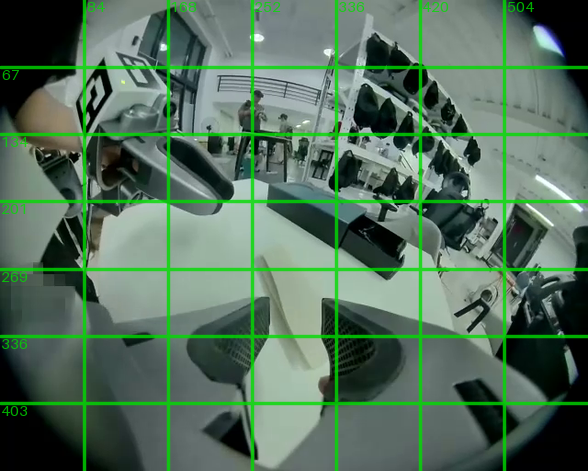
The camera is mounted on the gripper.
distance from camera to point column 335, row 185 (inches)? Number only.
32.8
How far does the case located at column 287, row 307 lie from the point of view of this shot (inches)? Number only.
6.8
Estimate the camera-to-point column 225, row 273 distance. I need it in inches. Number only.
7.8
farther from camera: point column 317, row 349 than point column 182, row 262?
no
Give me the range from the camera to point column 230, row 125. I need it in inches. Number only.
170.6
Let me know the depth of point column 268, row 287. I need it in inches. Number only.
7.6
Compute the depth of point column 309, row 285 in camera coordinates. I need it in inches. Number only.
8.2
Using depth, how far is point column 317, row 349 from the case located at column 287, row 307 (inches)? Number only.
2.5
